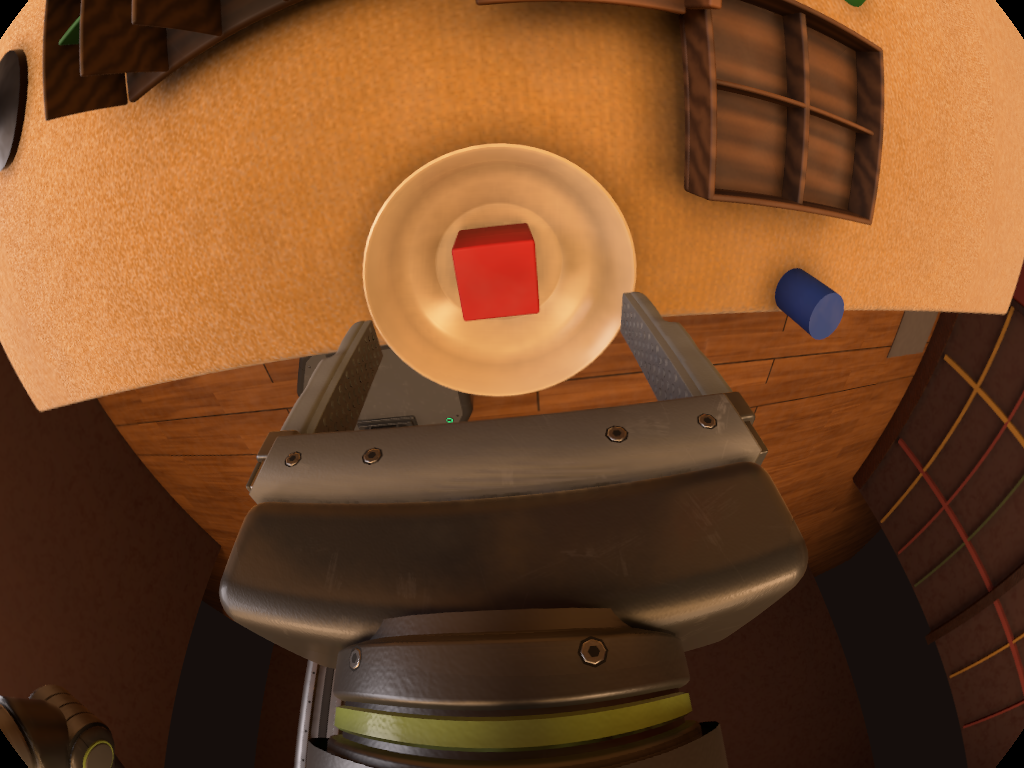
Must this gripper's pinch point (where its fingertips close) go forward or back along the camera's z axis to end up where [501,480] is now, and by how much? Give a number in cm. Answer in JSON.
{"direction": "back", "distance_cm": 9.6}

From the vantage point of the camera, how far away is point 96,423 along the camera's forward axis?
1190 mm

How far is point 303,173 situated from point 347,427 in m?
0.217

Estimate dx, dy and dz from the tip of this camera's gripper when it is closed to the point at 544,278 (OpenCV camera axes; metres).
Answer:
(0.031, -0.053, 0.112)

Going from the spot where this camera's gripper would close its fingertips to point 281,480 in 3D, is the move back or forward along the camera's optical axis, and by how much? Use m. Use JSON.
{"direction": "back", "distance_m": 0.093}

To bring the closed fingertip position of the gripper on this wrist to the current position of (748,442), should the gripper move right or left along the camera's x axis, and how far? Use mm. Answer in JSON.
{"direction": "right", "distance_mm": 55}

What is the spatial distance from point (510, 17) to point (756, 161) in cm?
19.8

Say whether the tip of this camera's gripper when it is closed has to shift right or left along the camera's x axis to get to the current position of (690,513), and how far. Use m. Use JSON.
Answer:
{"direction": "right", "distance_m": 0.036}

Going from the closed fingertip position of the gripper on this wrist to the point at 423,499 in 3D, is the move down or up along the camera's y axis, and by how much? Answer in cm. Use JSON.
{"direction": "down", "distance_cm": 4.8}

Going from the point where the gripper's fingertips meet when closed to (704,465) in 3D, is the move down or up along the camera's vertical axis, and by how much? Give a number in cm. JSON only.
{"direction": "down", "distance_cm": 4.2}

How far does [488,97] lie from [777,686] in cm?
432.2

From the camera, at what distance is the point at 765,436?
1558mm

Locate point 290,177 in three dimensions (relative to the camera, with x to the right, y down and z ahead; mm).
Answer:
(-166, -155, 215)

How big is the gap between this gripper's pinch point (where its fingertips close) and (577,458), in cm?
10.3

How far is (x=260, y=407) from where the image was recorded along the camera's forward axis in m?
1.301

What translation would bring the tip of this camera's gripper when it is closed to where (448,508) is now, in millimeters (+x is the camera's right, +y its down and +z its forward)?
(-5, 48, -100)

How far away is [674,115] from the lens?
0.201 meters

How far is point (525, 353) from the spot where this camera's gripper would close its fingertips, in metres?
0.137

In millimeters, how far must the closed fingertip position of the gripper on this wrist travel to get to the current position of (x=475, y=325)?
134

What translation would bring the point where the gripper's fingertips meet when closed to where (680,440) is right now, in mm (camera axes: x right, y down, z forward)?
(40, 38, -93)
